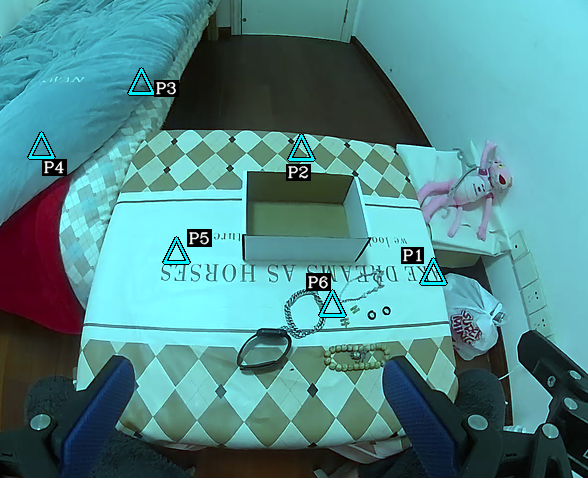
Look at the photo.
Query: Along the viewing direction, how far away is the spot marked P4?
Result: It's roughly 35.2 cm from the lens.
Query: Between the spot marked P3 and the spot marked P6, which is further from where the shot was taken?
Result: The spot marked P3 is farther.
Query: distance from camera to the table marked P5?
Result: Its depth is about 43.6 cm.
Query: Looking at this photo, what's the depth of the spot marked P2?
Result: Around 59.4 cm.
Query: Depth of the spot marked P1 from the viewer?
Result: 48.4 cm or so.
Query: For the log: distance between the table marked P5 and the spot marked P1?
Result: Around 42.6 cm.
